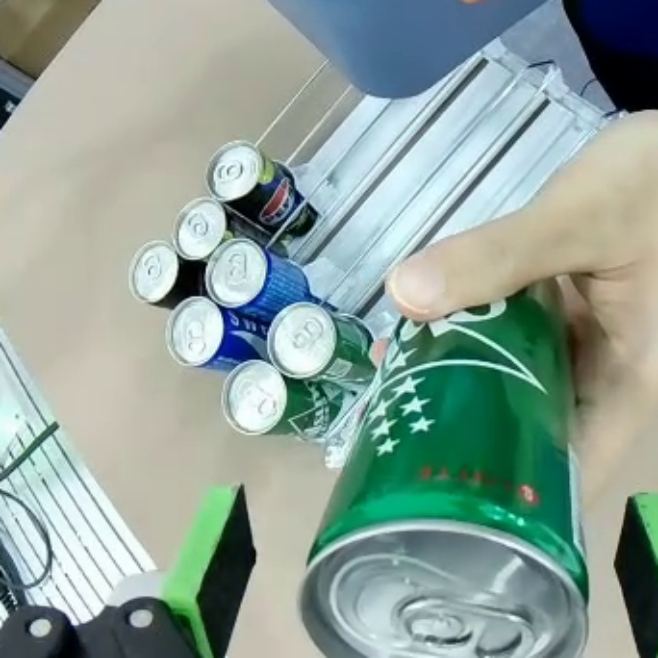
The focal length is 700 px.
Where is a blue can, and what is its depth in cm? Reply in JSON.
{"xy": [208, 335], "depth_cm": 49.3}
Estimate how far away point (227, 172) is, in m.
0.536
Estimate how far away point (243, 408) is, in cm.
47.6
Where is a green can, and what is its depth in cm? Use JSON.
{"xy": [474, 555], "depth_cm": 13.3}
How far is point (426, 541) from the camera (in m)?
0.133
